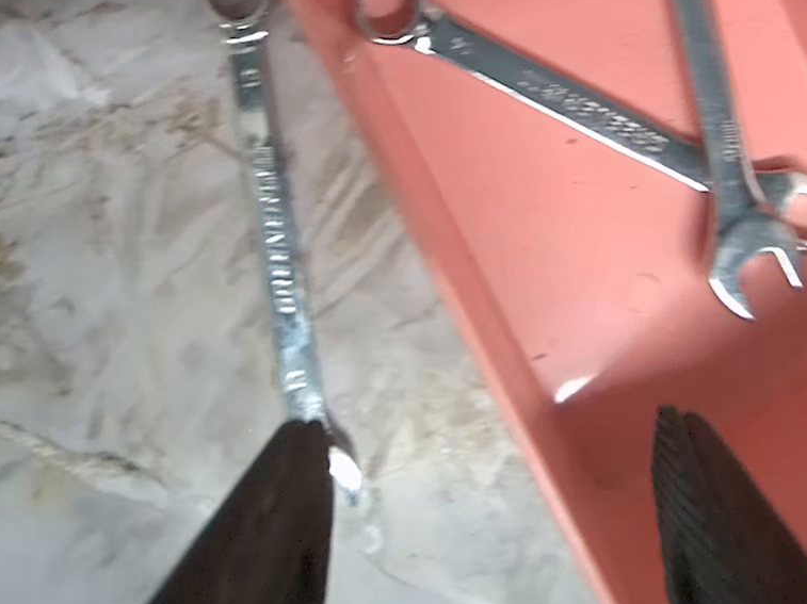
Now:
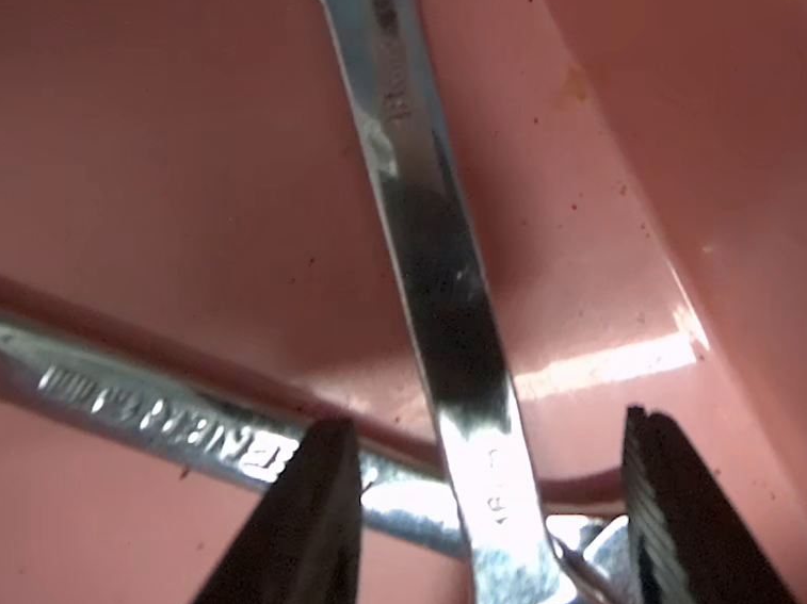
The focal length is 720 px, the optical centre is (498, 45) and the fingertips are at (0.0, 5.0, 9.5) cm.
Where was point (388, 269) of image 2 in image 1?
[670, 44]
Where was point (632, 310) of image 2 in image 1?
[784, 76]
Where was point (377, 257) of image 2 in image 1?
[665, 37]
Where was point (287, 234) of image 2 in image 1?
[624, 21]
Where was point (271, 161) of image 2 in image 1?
out of view
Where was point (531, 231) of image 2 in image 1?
[735, 30]
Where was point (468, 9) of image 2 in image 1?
out of view
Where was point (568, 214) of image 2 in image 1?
[752, 23]
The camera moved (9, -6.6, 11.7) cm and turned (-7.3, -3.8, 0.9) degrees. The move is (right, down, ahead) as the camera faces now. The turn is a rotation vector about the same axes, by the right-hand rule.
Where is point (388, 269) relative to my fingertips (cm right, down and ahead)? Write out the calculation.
In image 1: (670, 44)
Lens distortion: small
Without the rotation = (670, 44) rotated by (7.3, 3.8, -0.9) degrees = (722, -52)
Disparity in x = 722 - 388 = 334 px
Pixels from centre = 722 - 498 = 224 px
Depth = (focal length * move right - pixels from centre * move ahead) / disparity = (720 * 9 - 224 * 11.7) / 334 = (6480 - 2620.8) / 334 = 3859.2 / 334 = 11.6 cm
Right of the camera ≈ -1.8 cm
Down from the camera ≈ 3.4 cm
Offset = (right, down, depth) - fingertips = (-1.8, 3.4, 11.6) - (0.0, 5.0, 9.5) = (-1.8, -1.6, 2.1) cm
Is that point where the fingertips would close? no
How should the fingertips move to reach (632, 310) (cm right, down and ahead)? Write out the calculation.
In image 1: (784, 76)
Lens distortion: small
Without the rotation = (784, 76) rotated by (7.3, 3.8, -0.9) degrees = (842, -21)
Disparity in y = -21 - 310 = -331 px
Pixels from centre = -21 - 45 = -66 px
Depth = (focal length * move down - pixels from centre * move ahead) / disparity = (720 * (-6.6) - (-66) * 11.7) / (-331) = (-4752 - (-772.2)) / (-331) = -3979.8 / (-331) = 12.0 cm
Right of the camera ≈ 2.2 cm
Down from the camera ≈ 4.1 cm
Offset = (right, down, depth) - fingertips = (2.2, 4.1, 12.0) - (0.0, 5.0, 9.5) = (2.2, -0.9, 2.5) cm
Is that point where the fingertips would close? no
